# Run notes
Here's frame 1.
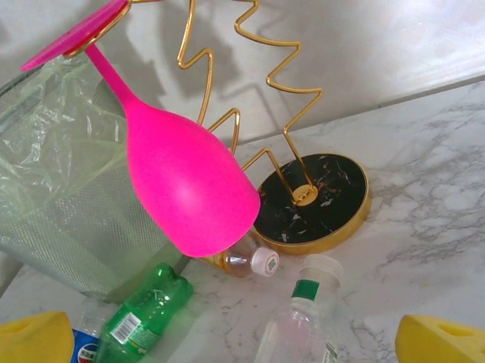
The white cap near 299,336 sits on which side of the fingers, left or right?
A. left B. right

B

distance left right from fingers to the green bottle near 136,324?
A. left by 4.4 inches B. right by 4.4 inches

A

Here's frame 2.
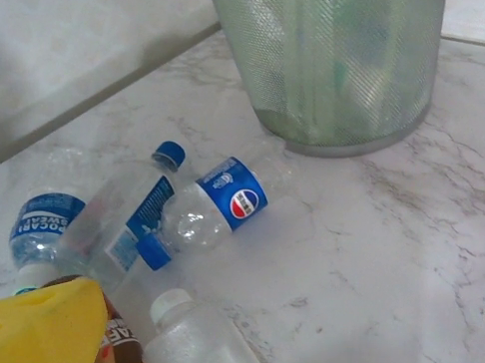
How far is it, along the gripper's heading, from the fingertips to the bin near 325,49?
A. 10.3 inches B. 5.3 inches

A

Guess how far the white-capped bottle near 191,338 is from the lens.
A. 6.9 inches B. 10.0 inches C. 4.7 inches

B

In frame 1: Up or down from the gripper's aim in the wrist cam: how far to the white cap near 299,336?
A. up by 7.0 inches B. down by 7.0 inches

B

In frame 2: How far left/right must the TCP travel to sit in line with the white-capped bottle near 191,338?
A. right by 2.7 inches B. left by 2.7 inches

B

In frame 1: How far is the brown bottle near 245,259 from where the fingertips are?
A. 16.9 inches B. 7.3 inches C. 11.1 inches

C

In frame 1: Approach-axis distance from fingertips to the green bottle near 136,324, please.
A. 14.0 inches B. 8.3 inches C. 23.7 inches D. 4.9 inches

B

